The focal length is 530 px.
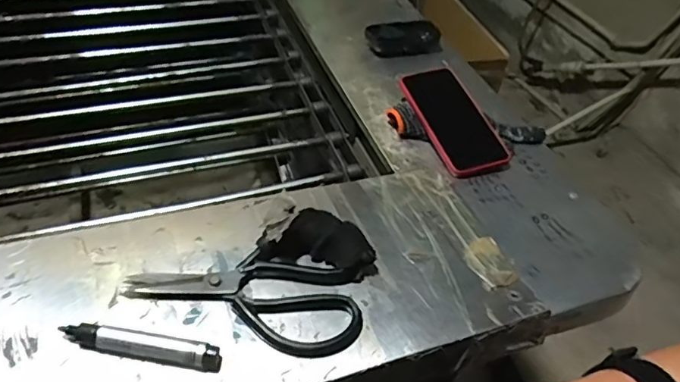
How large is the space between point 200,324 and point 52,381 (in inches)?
4.41

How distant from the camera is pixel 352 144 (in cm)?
71.0

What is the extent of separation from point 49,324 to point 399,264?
0.30m

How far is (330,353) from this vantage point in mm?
429

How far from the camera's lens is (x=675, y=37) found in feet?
4.36

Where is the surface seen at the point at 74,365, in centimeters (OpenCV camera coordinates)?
(-20.0, 13.2, 39.5)

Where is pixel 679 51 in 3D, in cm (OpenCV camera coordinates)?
(89.4, -36.6, 140.8)

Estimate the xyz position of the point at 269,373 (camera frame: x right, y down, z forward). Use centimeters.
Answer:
(-5.5, 14.3, 41.3)

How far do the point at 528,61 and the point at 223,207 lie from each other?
1622 millimetres

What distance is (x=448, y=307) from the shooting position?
1.543 ft

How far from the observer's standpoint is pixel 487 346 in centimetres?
46.9

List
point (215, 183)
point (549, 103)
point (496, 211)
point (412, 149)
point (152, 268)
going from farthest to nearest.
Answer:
point (549, 103)
point (215, 183)
point (412, 149)
point (496, 211)
point (152, 268)

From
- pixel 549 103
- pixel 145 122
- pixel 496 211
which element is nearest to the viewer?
pixel 496 211

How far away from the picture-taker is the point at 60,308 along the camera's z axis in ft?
1.39

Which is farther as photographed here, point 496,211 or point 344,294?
point 496,211

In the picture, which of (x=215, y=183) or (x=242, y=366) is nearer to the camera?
(x=242, y=366)

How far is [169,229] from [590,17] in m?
1.49

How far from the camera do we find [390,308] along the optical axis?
459 mm

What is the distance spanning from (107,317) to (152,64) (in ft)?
2.56

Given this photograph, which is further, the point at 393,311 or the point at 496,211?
the point at 496,211

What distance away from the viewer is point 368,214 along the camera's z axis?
53.7cm

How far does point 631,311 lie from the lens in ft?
4.25

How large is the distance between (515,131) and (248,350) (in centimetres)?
42.4
